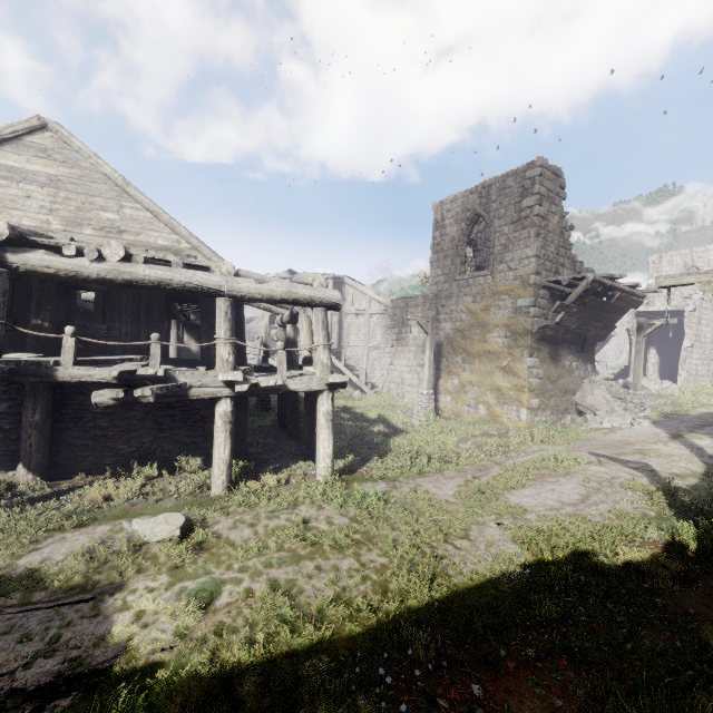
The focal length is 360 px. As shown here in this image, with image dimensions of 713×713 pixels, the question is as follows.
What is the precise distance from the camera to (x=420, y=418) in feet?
53.0

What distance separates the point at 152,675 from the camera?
135 inches

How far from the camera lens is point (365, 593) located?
471cm

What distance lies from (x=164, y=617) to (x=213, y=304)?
7.93 m

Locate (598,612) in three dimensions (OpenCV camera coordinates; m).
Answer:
(3.18, 3.35, 4.67)

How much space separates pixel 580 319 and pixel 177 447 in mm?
16022

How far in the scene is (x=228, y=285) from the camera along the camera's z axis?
27.7 feet

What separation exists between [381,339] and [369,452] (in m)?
18.8

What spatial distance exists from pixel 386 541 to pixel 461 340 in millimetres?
13172

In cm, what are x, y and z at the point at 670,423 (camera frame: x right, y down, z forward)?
(1340, 288, 1523)

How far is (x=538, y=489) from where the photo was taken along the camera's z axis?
844cm

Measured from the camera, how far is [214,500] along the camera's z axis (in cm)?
750

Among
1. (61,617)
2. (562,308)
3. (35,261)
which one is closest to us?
(61,617)

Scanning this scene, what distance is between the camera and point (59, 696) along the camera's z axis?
3174 millimetres

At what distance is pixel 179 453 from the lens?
9.77 meters

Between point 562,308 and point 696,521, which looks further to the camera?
point 562,308

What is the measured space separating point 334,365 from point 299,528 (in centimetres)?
2538

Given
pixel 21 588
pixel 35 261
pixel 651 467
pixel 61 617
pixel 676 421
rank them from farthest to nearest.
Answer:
pixel 676 421, pixel 651 467, pixel 35 261, pixel 21 588, pixel 61 617

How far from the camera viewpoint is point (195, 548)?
5.48m

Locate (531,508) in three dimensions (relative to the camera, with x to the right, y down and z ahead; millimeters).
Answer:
(3634, 3149, 7383)

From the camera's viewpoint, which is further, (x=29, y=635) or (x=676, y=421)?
(x=676, y=421)

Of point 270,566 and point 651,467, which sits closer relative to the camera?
point 270,566

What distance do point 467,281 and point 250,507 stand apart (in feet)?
47.4
